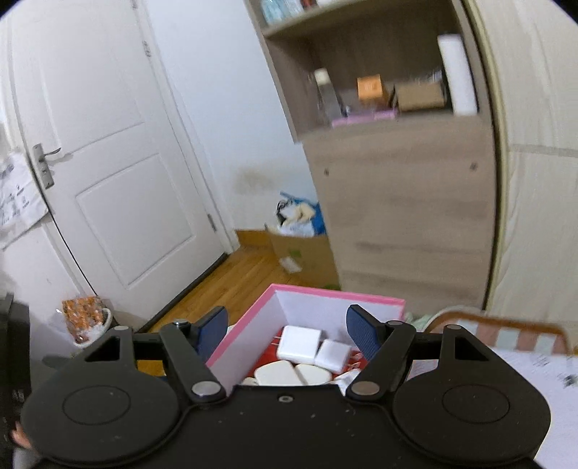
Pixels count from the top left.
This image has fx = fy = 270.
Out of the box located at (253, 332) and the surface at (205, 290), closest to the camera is the box located at (253, 332).
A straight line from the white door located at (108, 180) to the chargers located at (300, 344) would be 110.7 centimetres long.
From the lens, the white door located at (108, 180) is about 97.9 centimetres away.
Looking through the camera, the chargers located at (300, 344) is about 36.8 centimetres away.
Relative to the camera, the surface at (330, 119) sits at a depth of 72.1 centimetres.
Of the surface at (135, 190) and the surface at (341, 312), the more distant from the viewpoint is the surface at (135, 190).
